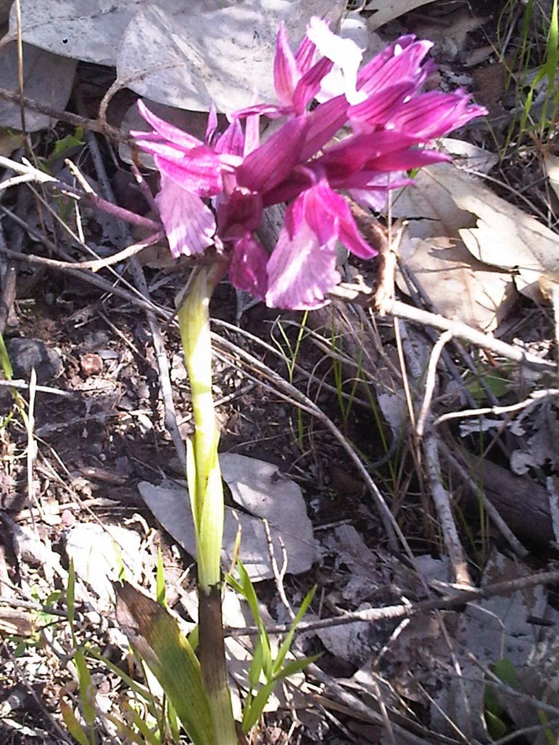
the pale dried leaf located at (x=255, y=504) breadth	2.9 cm
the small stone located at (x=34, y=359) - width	1.2 cm
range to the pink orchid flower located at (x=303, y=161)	23.0 cm
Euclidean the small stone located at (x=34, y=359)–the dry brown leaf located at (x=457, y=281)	12.2 cm
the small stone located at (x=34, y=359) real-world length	1.7 cm
